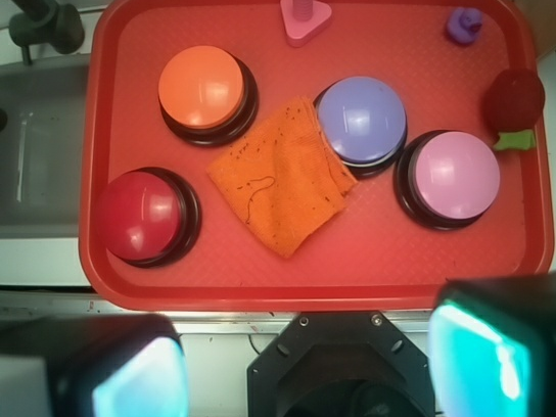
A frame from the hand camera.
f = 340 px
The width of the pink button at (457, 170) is 0.070m.
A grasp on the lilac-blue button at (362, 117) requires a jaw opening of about 0.068m.
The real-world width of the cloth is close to 0.096m.
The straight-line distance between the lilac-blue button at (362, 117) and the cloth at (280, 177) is 0.082m.
